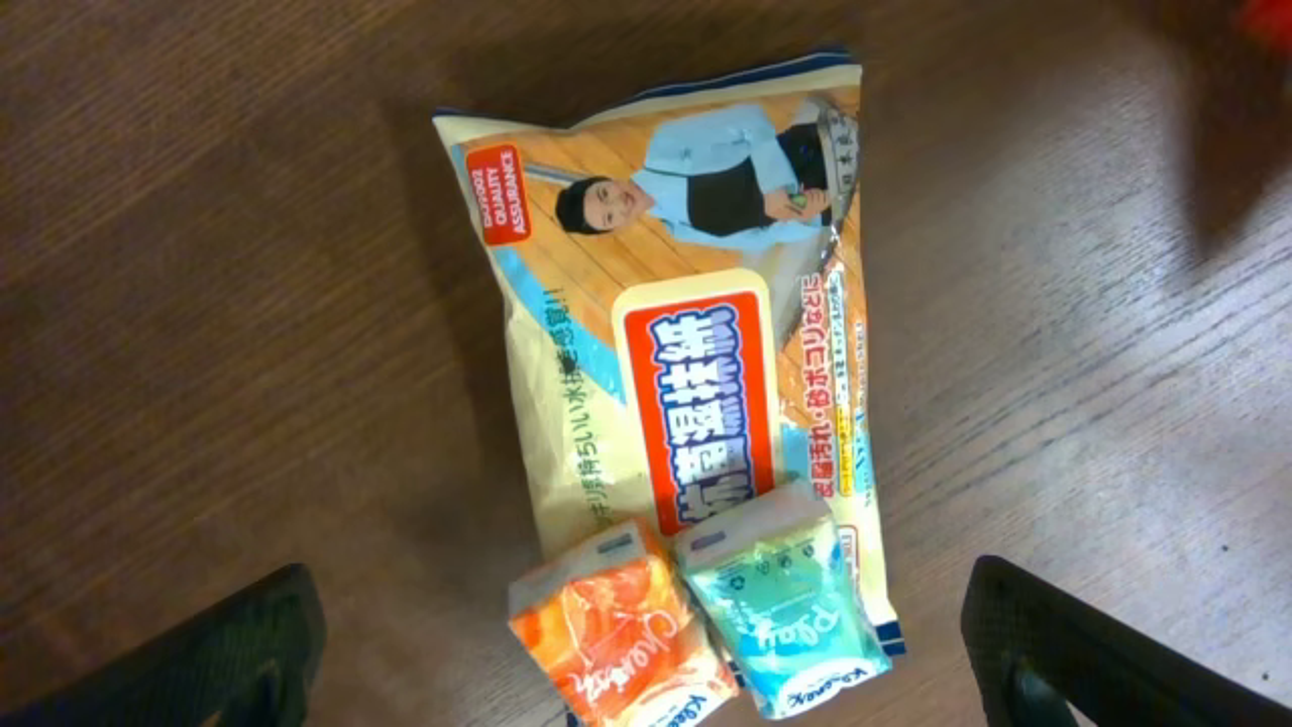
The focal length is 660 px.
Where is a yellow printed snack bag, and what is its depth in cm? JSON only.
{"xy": [667, 221], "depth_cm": 19.8}
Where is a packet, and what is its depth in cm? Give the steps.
Position in the image: (608, 627)
Edge pixels: (551, 680), (687, 606)
Size in the image = sqrt((687 - 551)^2 + (680 - 606)^2) = 155 px
Actual size ≈ 5.0 cm
Distance from the camera = focal length * actual size / size in the image = 660 * 5.0 / 155 = 21.3 cm
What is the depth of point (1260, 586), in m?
0.295
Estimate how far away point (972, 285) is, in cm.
25.0
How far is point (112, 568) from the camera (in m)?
0.243
